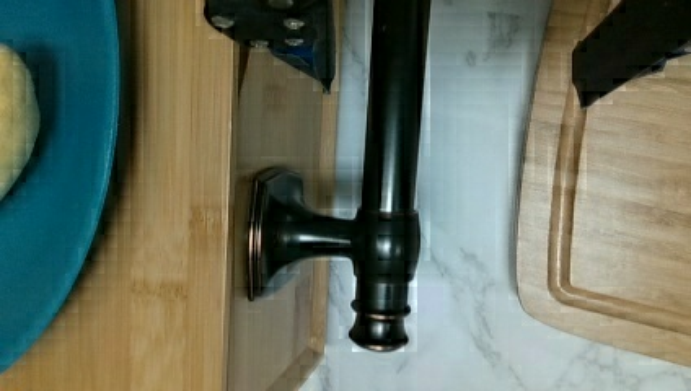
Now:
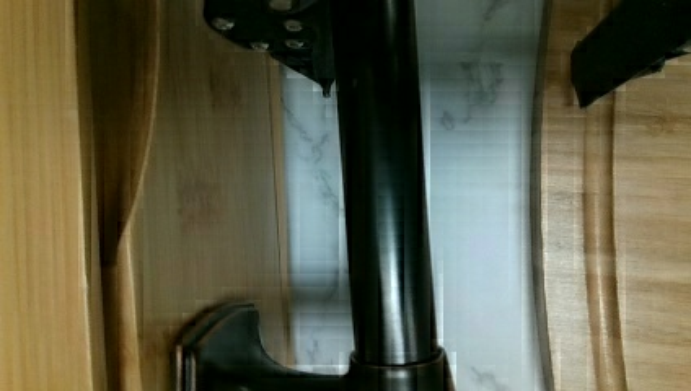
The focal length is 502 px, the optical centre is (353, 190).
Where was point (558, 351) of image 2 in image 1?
[523, 238]
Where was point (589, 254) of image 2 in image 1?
[558, 171]
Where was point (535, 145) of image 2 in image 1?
[534, 83]
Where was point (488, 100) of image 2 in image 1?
[504, 44]
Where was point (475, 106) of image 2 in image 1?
[494, 49]
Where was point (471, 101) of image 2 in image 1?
[492, 43]
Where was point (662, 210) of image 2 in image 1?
[619, 144]
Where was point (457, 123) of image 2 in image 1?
[478, 60]
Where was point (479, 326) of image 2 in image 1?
[470, 218]
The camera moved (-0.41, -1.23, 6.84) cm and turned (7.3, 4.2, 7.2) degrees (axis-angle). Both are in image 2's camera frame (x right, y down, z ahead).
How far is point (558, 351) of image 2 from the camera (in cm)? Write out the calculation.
Match in image 1: (523, 238)
Lens distortion: small
With the camera's turn undone = (523, 238) rotated by (-7.3, -4.2, -7.2) degrees = (494, 282)
Parallax in y = 282 - 351 = -69 px
Pixels from centre = 282 - 190 = 92 px
Depth = (focal length * move down - pixels from centre * move ahead) / parallax = (502 * (-1.23) - 92 * 6.84) / (-69) = (-617.46 - 629.28) / (-69) = -1246.74 / (-69) = 18.1 cm
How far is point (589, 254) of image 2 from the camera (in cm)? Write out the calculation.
Match in image 1: (558, 171)
Lens distortion: small
With the camera's turn undone = (558, 171) rotated by (-7.3, -4.2, -7.2) degrees = (516, 212)
Parallax in x = 516 - 589 = -73 px
Pixels from centre = 516 - 353 = 163 px
Depth = (focal length * move right - pixels from centre * move ahead) / parallax = (502 * (-0.41) - 163 * 6.84) / (-73) = (-205.82 - 1114.92) / (-73) = -1320.74 / (-73) = 18.1 cm
